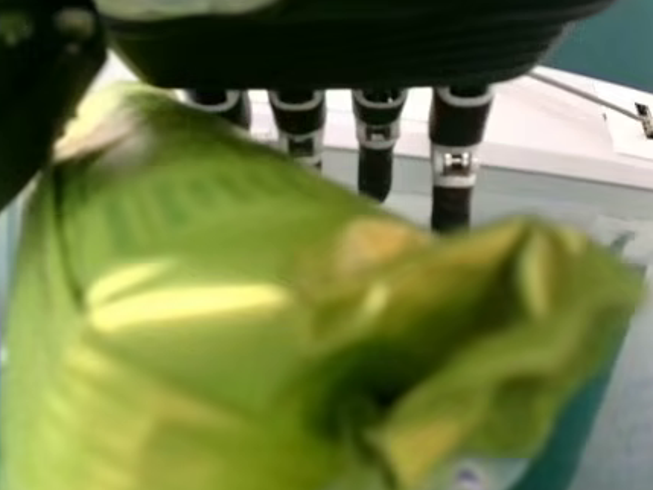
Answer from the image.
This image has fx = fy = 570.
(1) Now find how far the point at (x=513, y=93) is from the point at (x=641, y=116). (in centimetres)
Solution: 15.5 centimetres.
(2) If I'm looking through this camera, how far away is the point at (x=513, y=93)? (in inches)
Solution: 19.1 inches.
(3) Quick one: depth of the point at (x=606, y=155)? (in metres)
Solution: 0.485 metres.
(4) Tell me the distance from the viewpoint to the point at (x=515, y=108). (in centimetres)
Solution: 47.8 centimetres.
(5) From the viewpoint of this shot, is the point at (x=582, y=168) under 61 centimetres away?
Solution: Yes.
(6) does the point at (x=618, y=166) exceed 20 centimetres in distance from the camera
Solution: Yes.
